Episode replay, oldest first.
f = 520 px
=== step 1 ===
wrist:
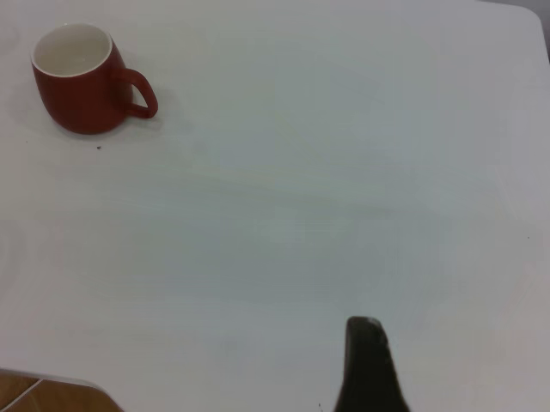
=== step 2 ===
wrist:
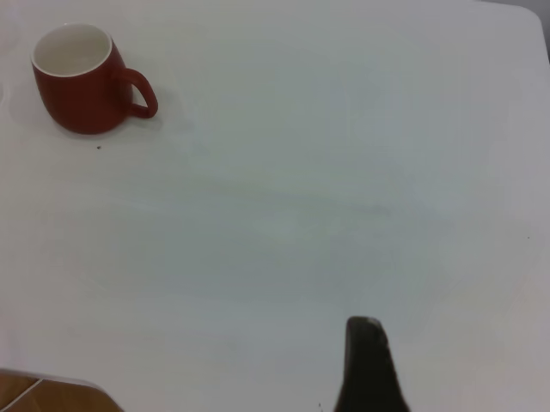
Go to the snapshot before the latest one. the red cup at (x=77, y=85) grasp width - 9.0cm.
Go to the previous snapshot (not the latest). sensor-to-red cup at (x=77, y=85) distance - 51.4cm.
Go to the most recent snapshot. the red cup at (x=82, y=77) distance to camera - 50.8cm.
